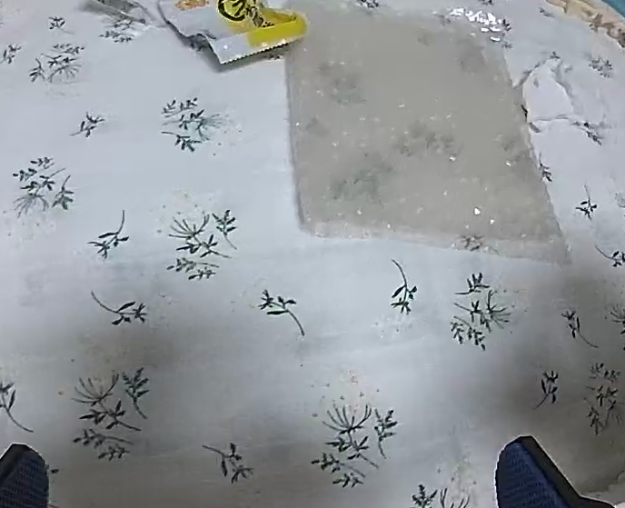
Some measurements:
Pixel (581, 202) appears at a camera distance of 36.8 cm.
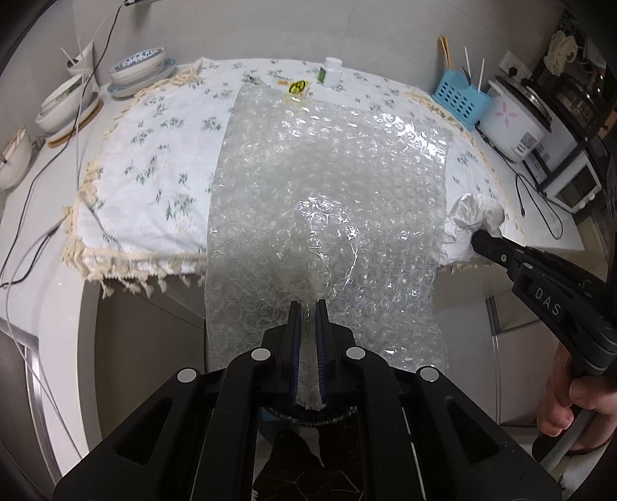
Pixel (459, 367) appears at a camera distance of 104.5 cm.
